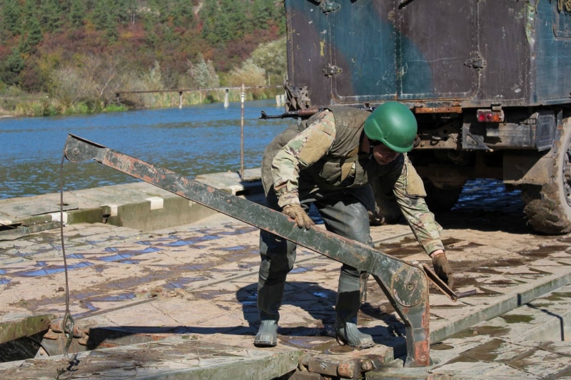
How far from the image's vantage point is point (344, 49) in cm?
958

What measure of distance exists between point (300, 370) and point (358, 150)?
1.37 metres

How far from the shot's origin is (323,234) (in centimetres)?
449

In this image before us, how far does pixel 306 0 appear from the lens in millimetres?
9773

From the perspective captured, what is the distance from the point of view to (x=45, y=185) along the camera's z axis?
1645 cm

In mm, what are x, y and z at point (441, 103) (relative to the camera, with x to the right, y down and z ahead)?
(1718, -959, 8891)

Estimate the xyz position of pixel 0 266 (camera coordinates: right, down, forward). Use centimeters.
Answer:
(-286, 77, 809)

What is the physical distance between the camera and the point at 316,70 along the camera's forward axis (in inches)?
387

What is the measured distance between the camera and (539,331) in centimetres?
567

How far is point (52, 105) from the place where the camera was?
36.9 m

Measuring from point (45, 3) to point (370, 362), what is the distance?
227 ft

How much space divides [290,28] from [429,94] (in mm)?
2045

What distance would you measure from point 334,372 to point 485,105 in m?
4.78

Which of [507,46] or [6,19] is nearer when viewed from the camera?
[507,46]

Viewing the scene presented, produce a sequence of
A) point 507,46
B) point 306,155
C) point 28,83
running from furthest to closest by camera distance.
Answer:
1. point 28,83
2. point 507,46
3. point 306,155

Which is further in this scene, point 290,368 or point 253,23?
point 253,23

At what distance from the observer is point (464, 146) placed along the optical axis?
28.8ft

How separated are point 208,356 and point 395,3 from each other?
18.6ft

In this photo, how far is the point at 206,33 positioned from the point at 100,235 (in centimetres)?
6732

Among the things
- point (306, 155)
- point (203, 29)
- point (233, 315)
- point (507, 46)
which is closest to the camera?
point (306, 155)

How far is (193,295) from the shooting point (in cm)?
682

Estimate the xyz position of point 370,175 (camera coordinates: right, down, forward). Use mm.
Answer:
(533, -94, 5047)

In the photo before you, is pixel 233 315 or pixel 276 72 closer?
pixel 233 315
